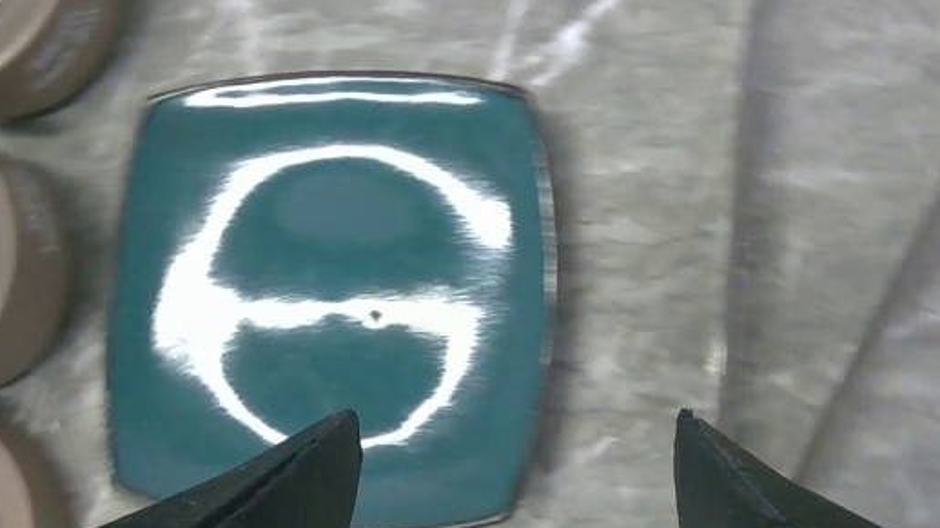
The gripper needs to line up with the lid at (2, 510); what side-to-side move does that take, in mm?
Left 224 millimetres
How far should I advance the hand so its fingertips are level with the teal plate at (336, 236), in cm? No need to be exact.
14 centimetres
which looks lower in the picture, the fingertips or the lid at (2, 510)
The lid at (2, 510)
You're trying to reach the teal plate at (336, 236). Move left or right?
Left
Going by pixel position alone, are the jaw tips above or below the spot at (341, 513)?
Above
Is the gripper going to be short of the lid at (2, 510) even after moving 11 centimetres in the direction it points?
No
